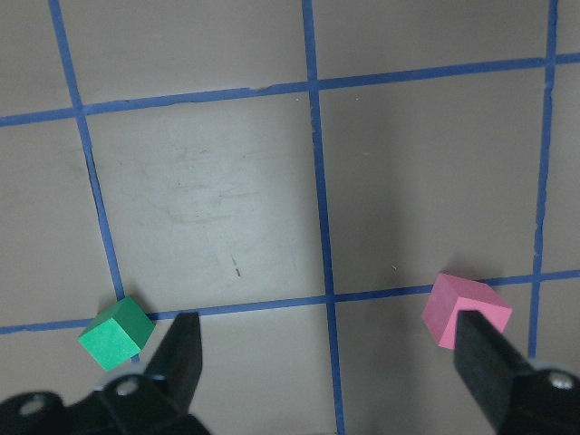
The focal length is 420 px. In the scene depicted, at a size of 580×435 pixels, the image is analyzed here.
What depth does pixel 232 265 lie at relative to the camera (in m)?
0.477

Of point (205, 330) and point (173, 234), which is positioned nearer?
point (173, 234)

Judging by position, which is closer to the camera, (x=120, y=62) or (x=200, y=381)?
(x=120, y=62)

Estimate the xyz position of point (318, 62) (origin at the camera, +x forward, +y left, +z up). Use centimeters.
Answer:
(41.9, -2.1, 15.2)

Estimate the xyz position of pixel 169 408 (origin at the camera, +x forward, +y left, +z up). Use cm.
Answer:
(8.8, 2.7, -4.0)

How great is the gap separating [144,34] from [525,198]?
1.405 feet

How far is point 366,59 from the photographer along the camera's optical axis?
1.374 ft

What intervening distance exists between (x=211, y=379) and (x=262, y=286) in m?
0.139

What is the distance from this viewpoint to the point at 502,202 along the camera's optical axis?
46.2cm

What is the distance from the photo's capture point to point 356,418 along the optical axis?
0.538 metres

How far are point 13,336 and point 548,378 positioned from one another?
568mm

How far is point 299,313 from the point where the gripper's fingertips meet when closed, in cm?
34.4

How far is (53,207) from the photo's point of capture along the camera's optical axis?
45.4cm

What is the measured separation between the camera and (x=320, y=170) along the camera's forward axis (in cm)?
44.9

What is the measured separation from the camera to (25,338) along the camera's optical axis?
0.497 metres

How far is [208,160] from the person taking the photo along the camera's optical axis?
17.47 inches

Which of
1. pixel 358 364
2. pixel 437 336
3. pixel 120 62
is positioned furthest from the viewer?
pixel 358 364

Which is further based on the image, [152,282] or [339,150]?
[152,282]

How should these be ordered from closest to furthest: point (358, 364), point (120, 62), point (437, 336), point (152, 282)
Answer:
point (120, 62)
point (437, 336)
point (152, 282)
point (358, 364)

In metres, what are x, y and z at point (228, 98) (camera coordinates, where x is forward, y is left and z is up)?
(0.427, 0.069, 0.119)

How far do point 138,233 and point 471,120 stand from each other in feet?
1.227

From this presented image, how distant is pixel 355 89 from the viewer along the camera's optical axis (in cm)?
42.6

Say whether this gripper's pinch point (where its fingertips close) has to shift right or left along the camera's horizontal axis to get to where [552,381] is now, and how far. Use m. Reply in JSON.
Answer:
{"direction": "right", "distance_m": 0.048}

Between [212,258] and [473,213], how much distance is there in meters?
0.293

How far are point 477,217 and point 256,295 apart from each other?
0.857 feet

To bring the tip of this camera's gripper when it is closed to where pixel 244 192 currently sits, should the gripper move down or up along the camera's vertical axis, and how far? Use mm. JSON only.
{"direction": "up", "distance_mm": 64}

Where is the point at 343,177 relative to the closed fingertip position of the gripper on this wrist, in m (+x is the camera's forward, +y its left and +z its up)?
(0.292, -0.038, 0.080)
